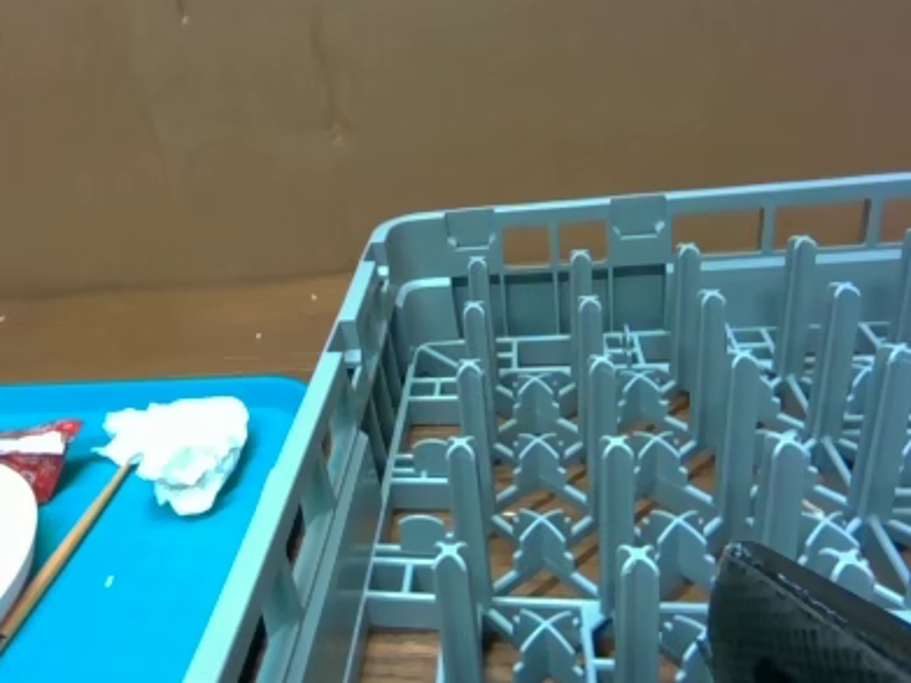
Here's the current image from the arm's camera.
The lateral offset of the tissue located at 180,446 from the gripper fingertips is 0.087 m to the left.
Depth-wise, along the approach, the tissue located at 180,446 lies in front of the fingers by 0.250 m.
